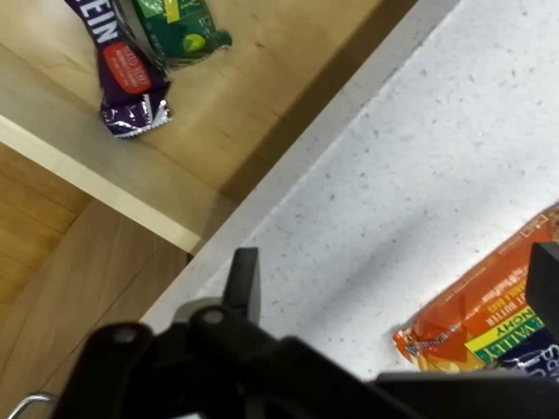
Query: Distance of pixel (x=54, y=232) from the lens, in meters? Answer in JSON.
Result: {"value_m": 1.129}
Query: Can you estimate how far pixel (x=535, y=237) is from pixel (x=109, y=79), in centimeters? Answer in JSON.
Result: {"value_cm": 25.7}
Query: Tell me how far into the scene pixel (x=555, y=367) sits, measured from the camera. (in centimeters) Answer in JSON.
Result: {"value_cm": 27.7}
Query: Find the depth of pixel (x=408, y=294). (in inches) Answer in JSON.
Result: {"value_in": 10.2}
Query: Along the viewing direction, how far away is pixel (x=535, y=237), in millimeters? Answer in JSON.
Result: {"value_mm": 240}
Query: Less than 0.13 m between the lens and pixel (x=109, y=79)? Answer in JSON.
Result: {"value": false}
